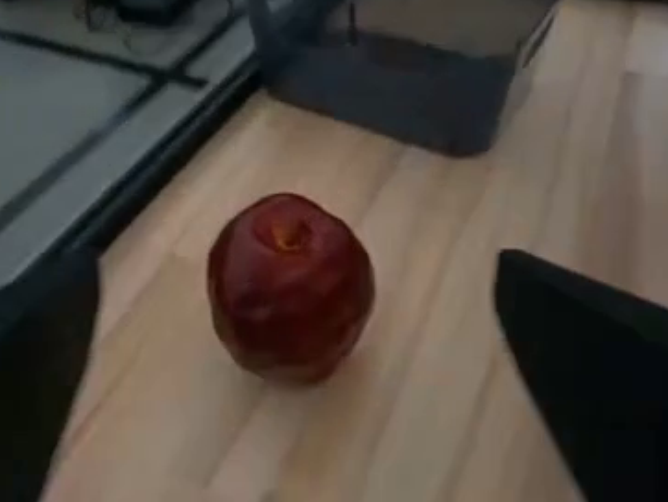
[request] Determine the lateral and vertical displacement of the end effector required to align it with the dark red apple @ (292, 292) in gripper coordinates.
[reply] Go 0.5 cm to the right and 6.5 cm down.
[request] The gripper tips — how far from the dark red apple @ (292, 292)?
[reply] It measures 12.3 cm.
